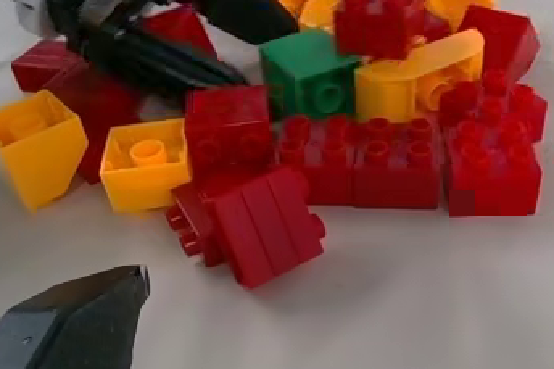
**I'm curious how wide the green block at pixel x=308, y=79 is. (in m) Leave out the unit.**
0.041

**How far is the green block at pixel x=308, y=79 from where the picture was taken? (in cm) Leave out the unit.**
25.9

